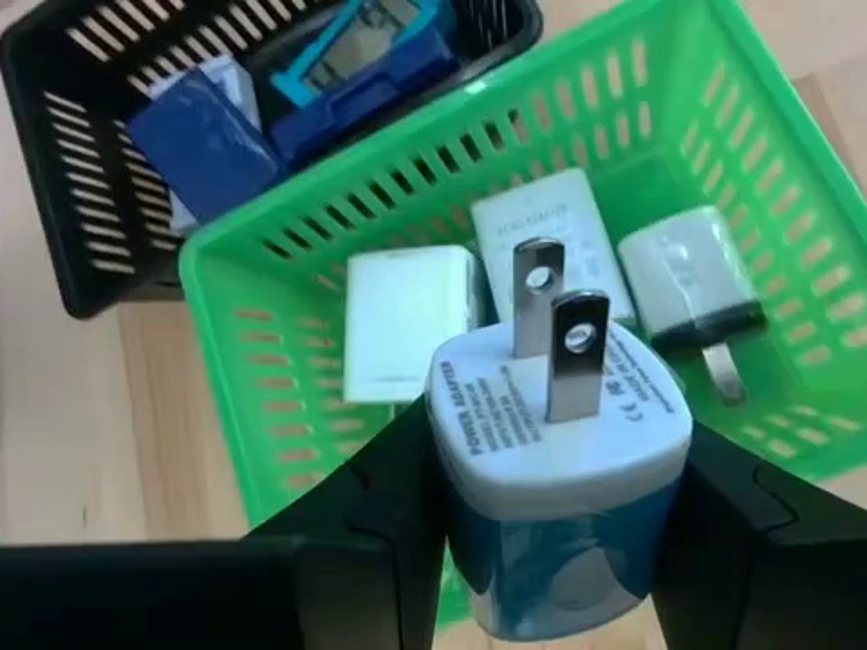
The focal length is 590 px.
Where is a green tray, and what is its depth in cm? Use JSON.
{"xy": [651, 100], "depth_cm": 16.4}
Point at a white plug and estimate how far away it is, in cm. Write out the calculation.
Position in the image: (414, 298)
Opposite edges: (345, 325), (477, 325)
Size in the image = 477 - 345 = 132 px
Actual size ≈ 3.8 cm
Depth = focal length * actual size / size in the image = 590 * 3.8 / 132 = 17.0 cm
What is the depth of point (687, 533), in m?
0.075
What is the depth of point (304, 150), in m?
0.178
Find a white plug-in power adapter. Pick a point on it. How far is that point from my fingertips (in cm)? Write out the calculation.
Where the fingertips would meet: at (548, 420), depth ≈ 10.9 cm
White plug-in power adapter: at (559, 414), depth ≈ 6.7 cm
Forward = object depth - fingertip depth = 6.7 - 10.9 = -4.2 cm
Right of the fingertips ≈ -0.3 cm
Down from the fingertips ≈ -0.8 cm
Distance = sqrt(forward^2 + right^2 + down^2) = sqrt((-4.2)^2 + (-0.3)^2 + (-0.8)^2) = 4.3 cm
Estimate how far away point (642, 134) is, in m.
0.177
